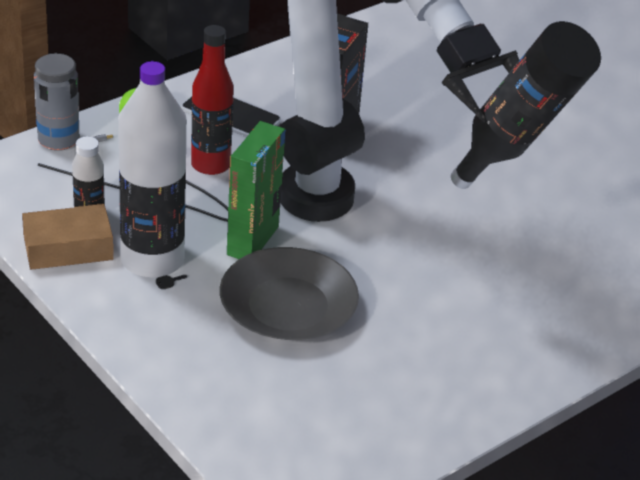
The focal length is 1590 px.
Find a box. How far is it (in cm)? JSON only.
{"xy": [67, 236], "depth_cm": 215.1}
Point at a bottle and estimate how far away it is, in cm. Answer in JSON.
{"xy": [88, 174], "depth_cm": 219.0}
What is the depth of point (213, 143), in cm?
231.0
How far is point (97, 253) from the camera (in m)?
2.169
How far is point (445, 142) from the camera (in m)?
2.449
